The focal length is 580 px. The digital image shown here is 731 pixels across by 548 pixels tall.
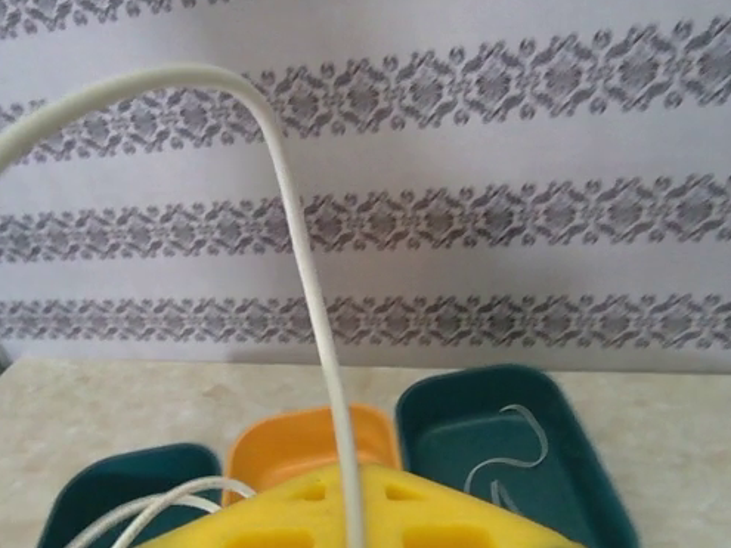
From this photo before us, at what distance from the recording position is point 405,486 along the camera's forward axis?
0.081 m

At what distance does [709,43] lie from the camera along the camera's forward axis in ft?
1.542

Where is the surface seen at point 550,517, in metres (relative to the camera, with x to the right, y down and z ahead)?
(0.165, 0.218, 0.523)

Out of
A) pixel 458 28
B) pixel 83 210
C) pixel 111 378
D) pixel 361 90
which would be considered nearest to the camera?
pixel 458 28

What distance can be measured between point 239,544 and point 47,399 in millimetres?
828

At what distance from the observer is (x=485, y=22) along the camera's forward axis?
1.621 ft

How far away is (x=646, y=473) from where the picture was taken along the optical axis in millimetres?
552

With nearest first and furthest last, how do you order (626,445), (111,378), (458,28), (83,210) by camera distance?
(458,28), (626,445), (83,210), (111,378)

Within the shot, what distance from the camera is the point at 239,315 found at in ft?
2.404

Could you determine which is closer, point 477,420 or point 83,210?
point 477,420

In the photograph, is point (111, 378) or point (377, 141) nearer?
point (377, 141)

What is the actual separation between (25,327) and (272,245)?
0.436 metres

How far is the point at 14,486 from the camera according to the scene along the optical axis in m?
0.651

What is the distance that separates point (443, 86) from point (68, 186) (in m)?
0.450

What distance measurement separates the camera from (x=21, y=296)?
793 millimetres

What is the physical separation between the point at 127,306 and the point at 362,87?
1.446 feet

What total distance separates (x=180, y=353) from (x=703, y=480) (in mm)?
623

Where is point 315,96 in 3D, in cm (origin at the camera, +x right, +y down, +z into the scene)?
(-4.9, -17.1, 55.8)

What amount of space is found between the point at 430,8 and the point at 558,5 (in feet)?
0.343

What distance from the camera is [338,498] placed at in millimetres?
79

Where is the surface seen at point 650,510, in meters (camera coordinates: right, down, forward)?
(0.253, 0.210, 0.521)

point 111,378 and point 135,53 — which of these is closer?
point 135,53

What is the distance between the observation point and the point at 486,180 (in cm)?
57.2
